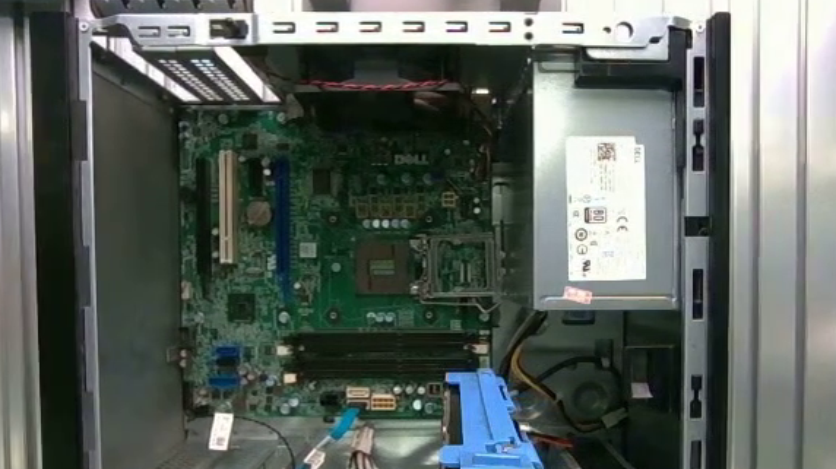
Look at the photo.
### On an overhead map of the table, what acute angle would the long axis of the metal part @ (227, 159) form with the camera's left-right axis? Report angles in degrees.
90

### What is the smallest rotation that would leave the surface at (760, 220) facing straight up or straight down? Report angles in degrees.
0

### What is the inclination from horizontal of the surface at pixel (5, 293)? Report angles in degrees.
1

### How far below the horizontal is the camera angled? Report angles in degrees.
86

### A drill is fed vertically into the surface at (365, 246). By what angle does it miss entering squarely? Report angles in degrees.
7

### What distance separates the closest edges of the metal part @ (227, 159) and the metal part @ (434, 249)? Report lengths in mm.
133

